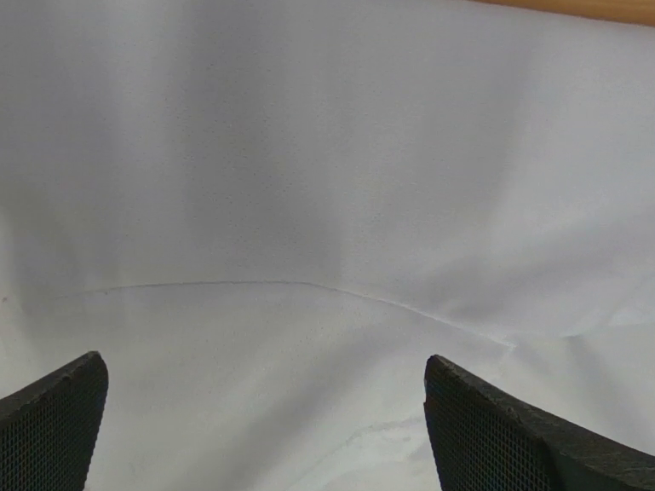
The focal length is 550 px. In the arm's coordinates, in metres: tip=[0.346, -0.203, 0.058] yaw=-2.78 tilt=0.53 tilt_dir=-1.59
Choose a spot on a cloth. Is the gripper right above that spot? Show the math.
Cloth: at (276, 187)
Going straight down, the gripper lands at: (237, 302)
Error right in the picture ≈ 0.012 m
Error up in the picture ≈ 0.039 m
Picture right, in the arm's axes = (cos(yaw), sin(yaw)) = (cos(-2.78), sin(-2.78)) = (-0.935, -0.354)
Picture up, in the arm's axes = (-sin(yaw), cos(yaw)) = (0.354, -0.935)
Move = error right * picture right + error up * picture up = 0.012 * (-0.935, -0.354) + 0.039 * (0.354, -0.935) = (0.003, -0.041) m
Target = tip + move = (0.346, -0.203) + (0.003, -0.041) = (0.349, -0.244) m
Length of the move = sqrt(0.003^2 + (-0.041)^2) = 0.041 m
Lined up (within 0.02 m)? 0.041 >= 0.02, so no
